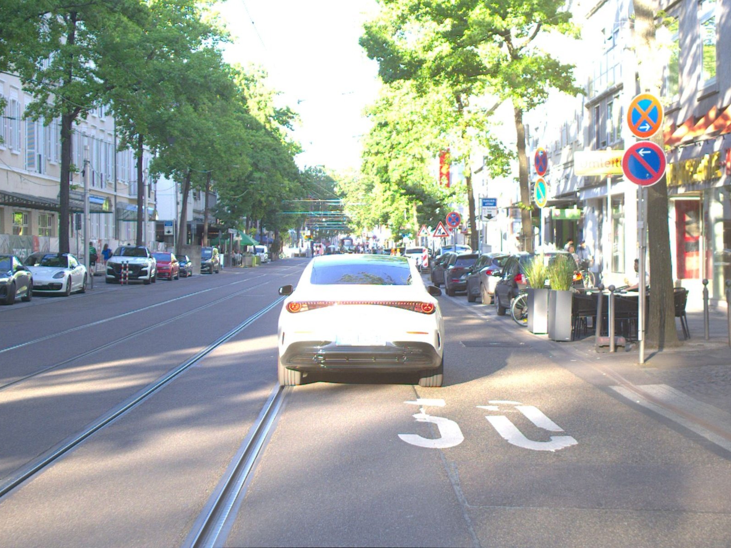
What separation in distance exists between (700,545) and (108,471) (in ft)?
14.2

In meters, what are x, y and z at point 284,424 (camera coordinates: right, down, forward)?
(-0.71, 1.32, 13.73)

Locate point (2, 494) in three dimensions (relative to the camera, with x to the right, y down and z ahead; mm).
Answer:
(-2286, 1383, 9823)

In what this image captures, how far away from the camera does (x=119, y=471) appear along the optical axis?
424 inches

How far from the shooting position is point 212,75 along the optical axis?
5615 cm

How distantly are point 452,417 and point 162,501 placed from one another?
507cm

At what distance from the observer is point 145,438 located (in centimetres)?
1259

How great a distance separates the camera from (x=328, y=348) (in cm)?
1602

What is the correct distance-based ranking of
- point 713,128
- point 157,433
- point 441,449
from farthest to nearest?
point 713,128 > point 157,433 > point 441,449

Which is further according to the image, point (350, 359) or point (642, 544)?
point (350, 359)

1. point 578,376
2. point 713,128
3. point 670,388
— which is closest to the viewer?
point 670,388

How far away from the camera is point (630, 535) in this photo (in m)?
8.50

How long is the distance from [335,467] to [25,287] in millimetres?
34161

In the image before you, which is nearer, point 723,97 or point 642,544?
point 642,544

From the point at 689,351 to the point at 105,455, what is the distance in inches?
461

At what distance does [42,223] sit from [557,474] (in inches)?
2473

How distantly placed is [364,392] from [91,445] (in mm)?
4685

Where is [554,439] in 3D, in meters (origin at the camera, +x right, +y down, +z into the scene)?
(1.52, 1.33, 12.64)

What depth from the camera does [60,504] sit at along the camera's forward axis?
31.0ft

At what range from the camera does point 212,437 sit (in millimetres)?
12689

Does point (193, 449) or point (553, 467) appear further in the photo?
point (193, 449)

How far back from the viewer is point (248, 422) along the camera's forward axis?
1385 cm

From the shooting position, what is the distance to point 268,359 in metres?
21.2
